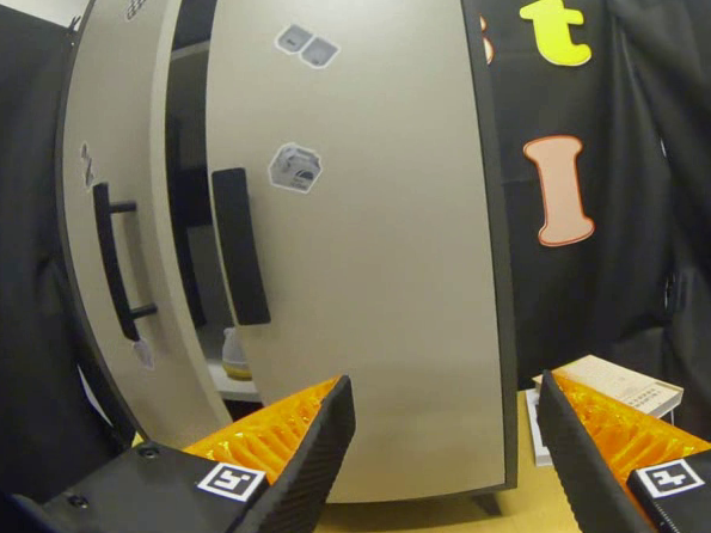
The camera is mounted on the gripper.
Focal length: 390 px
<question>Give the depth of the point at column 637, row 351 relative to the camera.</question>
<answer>82.2 cm</answer>
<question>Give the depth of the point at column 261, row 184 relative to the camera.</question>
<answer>28.4 cm</answer>
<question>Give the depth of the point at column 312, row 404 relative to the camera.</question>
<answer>13.3 cm</answer>
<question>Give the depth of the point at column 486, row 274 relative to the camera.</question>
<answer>31.0 cm</answer>
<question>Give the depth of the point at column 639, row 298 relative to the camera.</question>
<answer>80.3 cm</answer>
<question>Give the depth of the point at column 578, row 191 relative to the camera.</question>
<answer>79.6 cm</answer>
